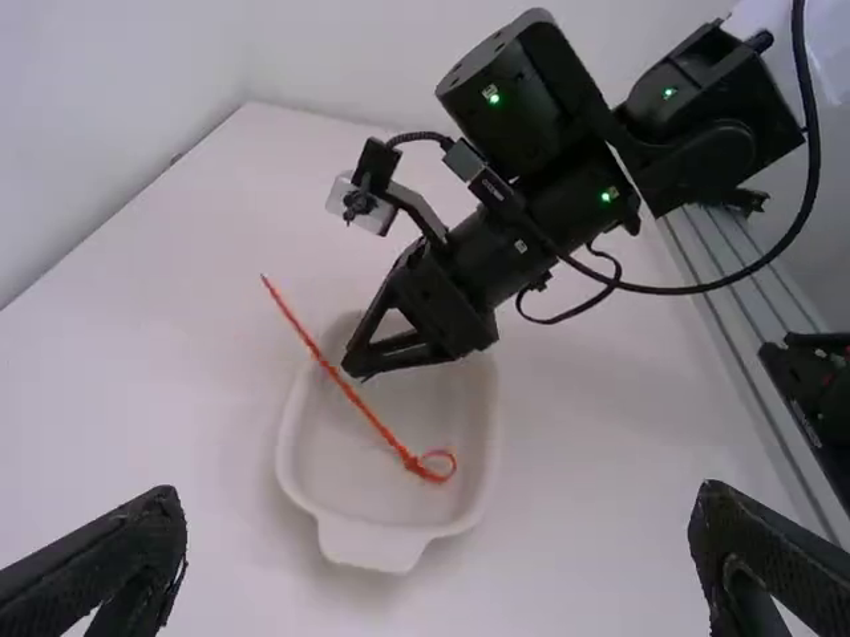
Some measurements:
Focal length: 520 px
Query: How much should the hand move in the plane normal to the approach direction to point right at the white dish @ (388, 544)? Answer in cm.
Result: Move 2.7 cm left and 16.7 cm down.
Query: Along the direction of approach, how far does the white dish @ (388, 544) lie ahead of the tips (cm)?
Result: I'd say 13.6 cm.
